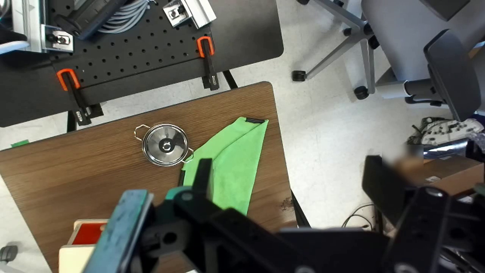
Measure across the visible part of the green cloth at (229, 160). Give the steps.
True span ≈ 16.3 cm
Endpoints: (193, 152), (256, 167)
Apparent span = √((256 - 193)² + (167 - 152)²) = 65 px
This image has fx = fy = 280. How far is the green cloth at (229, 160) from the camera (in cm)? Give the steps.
Depth = focal length × true span / apparent span = 280 × 16.3 / 65 = 70.2 cm
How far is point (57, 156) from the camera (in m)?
0.605
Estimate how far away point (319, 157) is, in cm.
152.7
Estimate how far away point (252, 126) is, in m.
0.688
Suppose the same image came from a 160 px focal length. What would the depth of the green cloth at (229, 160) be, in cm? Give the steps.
Depth = focal length × true span / apparent span = 160 × 16.3 / 65 = 40.1 cm
